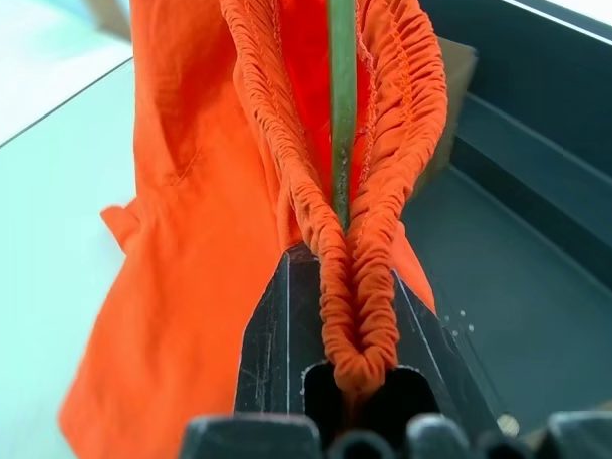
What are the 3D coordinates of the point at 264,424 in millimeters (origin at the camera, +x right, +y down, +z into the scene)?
(-5, 23, 46)

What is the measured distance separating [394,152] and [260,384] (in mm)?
53

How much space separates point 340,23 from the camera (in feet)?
0.284

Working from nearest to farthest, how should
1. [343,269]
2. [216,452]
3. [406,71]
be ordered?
[216,452] → [343,269] → [406,71]

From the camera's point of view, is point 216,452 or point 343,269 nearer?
point 216,452

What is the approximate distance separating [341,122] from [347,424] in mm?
63

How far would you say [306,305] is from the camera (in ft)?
0.208

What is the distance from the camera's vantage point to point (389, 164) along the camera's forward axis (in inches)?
3.15

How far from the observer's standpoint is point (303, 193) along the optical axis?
74 millimetres

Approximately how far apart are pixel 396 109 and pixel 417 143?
12mm

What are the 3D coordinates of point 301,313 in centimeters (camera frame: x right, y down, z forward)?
(-0.1, 1.3, 6.2)

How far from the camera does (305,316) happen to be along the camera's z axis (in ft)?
0.203

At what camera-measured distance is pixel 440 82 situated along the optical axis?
0.089m

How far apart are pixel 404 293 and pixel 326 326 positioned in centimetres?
1.6

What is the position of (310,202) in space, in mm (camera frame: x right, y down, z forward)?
(1, -5, 72)

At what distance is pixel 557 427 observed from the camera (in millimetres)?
47

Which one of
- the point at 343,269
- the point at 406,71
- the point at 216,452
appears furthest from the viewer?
the point at 406,71

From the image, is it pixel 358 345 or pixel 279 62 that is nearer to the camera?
pixel 358 345

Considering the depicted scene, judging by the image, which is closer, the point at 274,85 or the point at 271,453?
the point at 271,453

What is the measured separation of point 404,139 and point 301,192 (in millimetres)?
27

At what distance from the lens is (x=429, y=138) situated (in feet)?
0.272

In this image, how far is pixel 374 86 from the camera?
0.311ft
